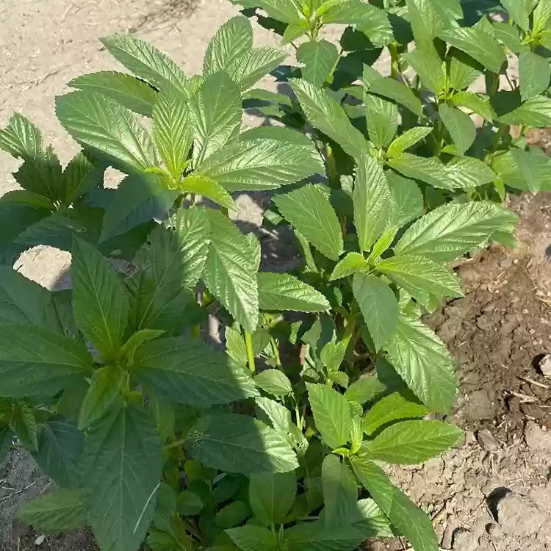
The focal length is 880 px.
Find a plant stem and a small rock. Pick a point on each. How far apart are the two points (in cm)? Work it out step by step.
Plant stem: pixel (250, 351), depth ≈ 83.0 cm
Small rock: pixel (519, 516), depth ≈ 90.0 cm
Difference across the image ≈ 32.5 cm
Depth difference = 90.0 - 83.0 = 7.0 cm
Distance = sqrt(difference across the image^2 + depth difference^2) = sqrt(32.5^2 + 7.0^2) = 33.2 cm
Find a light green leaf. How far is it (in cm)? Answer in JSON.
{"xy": [261, 165], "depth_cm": 66.3}
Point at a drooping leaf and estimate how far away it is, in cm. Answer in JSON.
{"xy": [191, 372], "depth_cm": 58.7}
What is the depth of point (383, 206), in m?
0.744
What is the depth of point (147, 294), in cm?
62.7
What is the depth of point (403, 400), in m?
0.813
